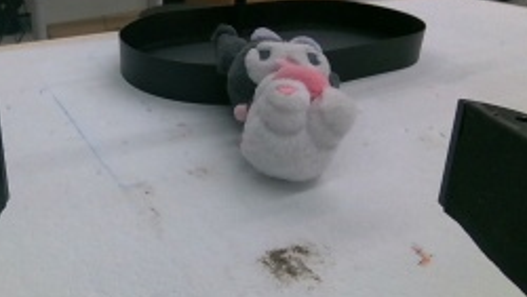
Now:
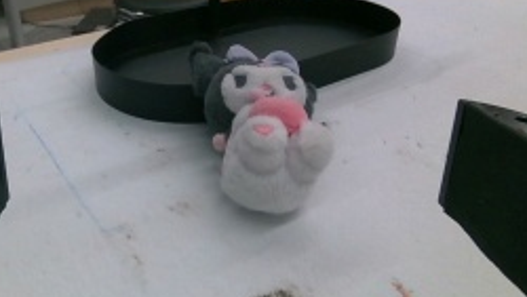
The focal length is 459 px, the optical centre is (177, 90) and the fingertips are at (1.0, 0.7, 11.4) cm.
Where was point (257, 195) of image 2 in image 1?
[277, 156]
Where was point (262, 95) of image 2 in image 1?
[286, 65]
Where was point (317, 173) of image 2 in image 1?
[338, 138]
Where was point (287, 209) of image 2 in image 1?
[307, 175]
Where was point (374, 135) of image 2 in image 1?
[396, 124]
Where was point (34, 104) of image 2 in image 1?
[60, 81]
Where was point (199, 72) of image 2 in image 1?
[223, 51]
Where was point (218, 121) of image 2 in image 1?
[240, 93]
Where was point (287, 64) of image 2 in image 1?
[311, 45]
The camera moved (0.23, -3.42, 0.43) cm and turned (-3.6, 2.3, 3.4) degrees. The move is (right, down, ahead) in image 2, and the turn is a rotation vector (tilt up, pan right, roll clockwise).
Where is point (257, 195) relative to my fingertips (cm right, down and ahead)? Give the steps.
Match in image 1: (277, 156)
Lens distortion: small
Without the rotation = (277, 156) rotated by (3.6, -2.3, -3.4) degrees = (260, 121)
Shift in y = 121 - 195 = -74 px
Pixels from centre = 121 - 90 = 31 px
Depth = (focal length * move down - pixels from centre * move ahead) / shift = (459 * (-3.42) - 31 * 0.43) / (-74) = (-1569.78 - 13.33) / (-74) = -1583.11 / (-74) = 21.4 cm
Right of the camera = (x - centre x) * depth / focal length = (257 - 177) * 21.4 / 459 = 3.7 cm
Down from the camera = (y - centre y) * depth / focal length = (195 - 90) * 21.4 / 459 = 4.9 cm
From the fingertips = (right, down, depth) - fingertips = (3.7, 4.9, 21.4) - (1.0, 0.7, 11.4) = (2.7, 4.2, 10.0) cm
If I closed now, would that point be between the fingertips? no
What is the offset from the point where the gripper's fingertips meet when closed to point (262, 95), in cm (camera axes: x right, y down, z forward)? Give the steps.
Match in image 1: (286, 65)
Lens distortion: small
Without the rotation = (286, 65) rotated by (3.6, -2.3, -3.4) degrees = (265, 30)
Shift in y = 30 - 95 = -65 px
Pixels from centre = 30 - 90 = -60 px
Depth = (focal length * move down - pixels from centre * move ahead) / shift = (459 * (-3.42) - (-60) * 0.43) / (-65) = (-1569.78 - (-25.8)) / (-65) = -1543.98 / (-65) = 23.8 cm
Right of the camera = (x - centre x) * depth / focal length = (262 - 177) * 23.8 / 459 = 4.4 cm
Down from the camera = (y - centre y) * depth / focal length = (95 - 90) * 23.8 / 459 = 0.3 cm
From the fingertips = (right, down, depth) - fingertips = (4.4, 0.3, 23.8) - (1.0, 0.7, 11.4) = (3.4, -0.4, 12.4) cm
If I closed now, would that point be between the fingertips? no
